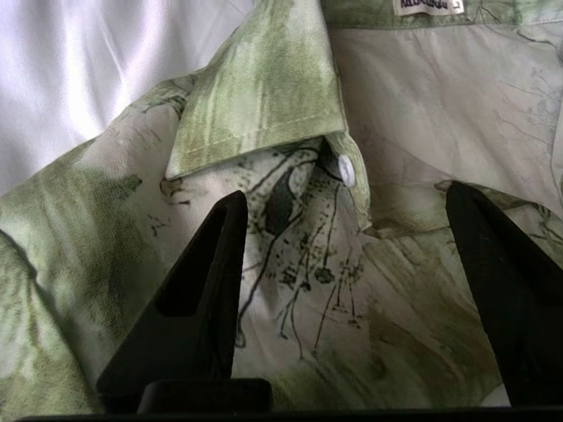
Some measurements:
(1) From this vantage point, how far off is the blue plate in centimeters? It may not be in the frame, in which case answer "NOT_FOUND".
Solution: NOT_FOUND
(2) Is point (191,316) at less than 20 centimeters from the camera?
Solution: Yep
(3) how far is point (169,34) from point (545,296) in real life
Answer in centimeters.
Solution: About 17.9 centimeters, straight-line.
